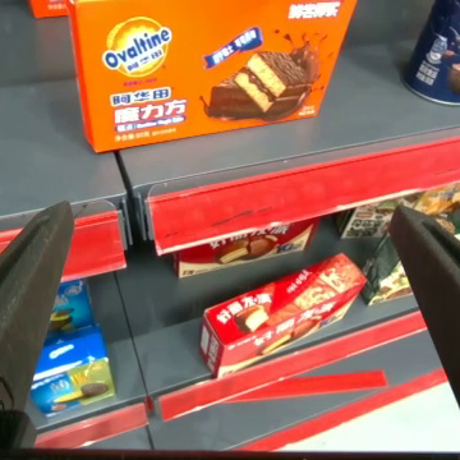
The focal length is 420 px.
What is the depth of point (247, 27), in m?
0.242
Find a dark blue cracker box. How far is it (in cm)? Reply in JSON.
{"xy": [72, 383], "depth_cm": 49.3}
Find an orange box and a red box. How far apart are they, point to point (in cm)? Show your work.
Orange box: pixel (197, 68), depth: about 25.2 cm
Red box: pixel (271, 317), depth: about 53.7 cm
Gap in the image plane: about 23.0 cm
Depth gap = 53.7 - 25.2 = 28.5 cm
Total distance = sqrt(gap in the image plane^2 + depth gap^2) = sqrt(23.0^2 + 28.5^2) = 36.6 cm
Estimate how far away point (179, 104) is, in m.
0.267
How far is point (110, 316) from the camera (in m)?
0.644
